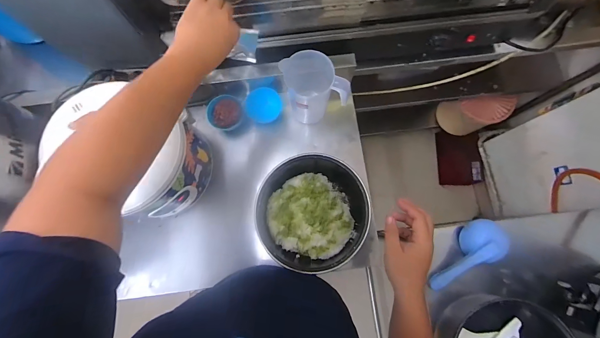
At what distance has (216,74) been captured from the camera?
0.72 m

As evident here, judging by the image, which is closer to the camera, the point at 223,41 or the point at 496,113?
the point at 223,41

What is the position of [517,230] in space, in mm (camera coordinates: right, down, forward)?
(618, 174, 792)

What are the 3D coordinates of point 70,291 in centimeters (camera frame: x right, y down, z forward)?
(-19.6, 10.5, 23.8)

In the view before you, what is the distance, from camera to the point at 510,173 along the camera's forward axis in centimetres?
131.3

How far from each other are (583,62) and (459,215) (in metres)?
0.86

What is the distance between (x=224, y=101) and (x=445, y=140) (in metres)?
1.37

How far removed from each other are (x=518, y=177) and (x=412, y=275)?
3.854ft

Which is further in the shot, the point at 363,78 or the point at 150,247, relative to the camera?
the point at 363,78

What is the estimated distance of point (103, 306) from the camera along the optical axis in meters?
0.26

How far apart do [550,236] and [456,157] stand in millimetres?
908

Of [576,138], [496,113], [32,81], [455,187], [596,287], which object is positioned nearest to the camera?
[596,287]

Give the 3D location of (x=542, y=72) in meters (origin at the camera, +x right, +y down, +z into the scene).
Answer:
(1.056, -0.420, 1.209)

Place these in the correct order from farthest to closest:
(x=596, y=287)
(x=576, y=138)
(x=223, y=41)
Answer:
(x=576, y=138) → (x=596, y=287) → (x=223, y=41)

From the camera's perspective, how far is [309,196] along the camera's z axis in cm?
67.0

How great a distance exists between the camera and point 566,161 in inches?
40.80

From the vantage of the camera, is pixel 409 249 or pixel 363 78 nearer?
pixel 409 249

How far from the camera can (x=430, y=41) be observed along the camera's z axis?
704 millimetres

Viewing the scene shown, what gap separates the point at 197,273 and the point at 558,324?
2.576 ft

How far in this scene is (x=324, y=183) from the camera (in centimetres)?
67.7

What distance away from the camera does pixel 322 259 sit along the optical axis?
0.62m

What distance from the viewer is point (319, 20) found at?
2.372 ft

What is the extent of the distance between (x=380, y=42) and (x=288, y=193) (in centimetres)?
44.3
